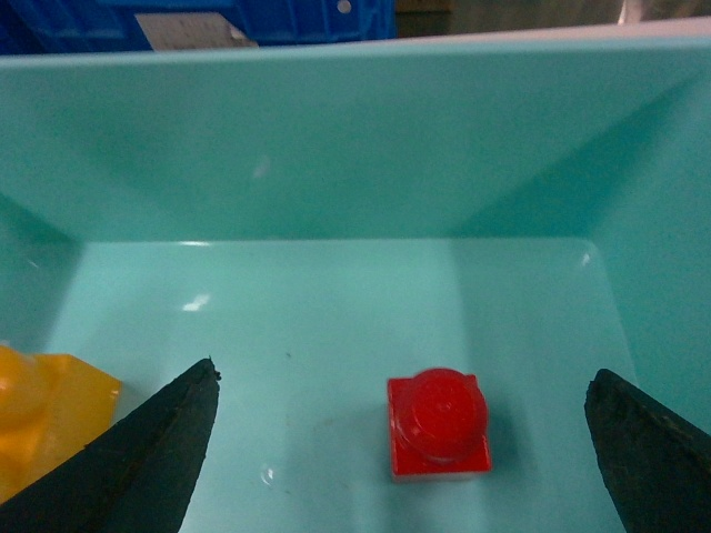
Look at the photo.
1. How far would my fingertips travel in a straight line to get to the red block at (439, 424) in centimeters? Number only.
3.0
2. Tell me how to nudge the arm so it's aiming right at the blue box at (294, 20). Answer in centimeters. Number only. Count left and up as positive.
(6.7, 7.1)
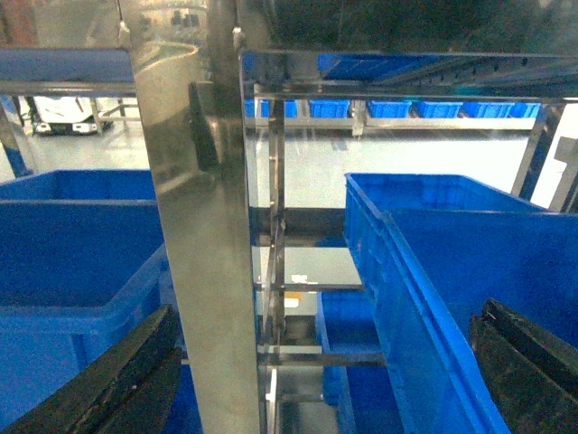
3. How far would my fingertips travel in a straight line to get to the broad shelf post at (199, 226) in centimeters? Number only.
7.2
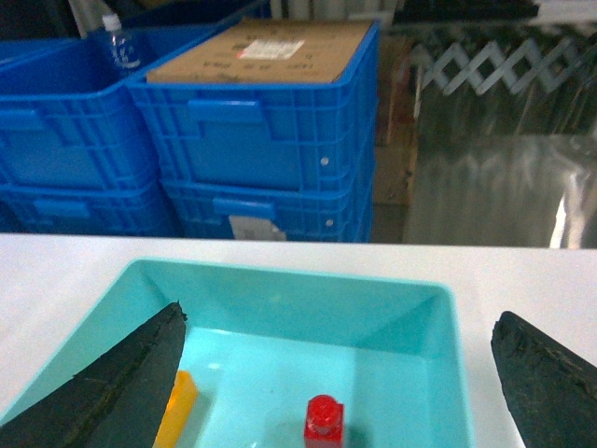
4. How far would my fingertips travel in a straight line to get to the red block at (324, 423) in centimeters? Number only.
21.3
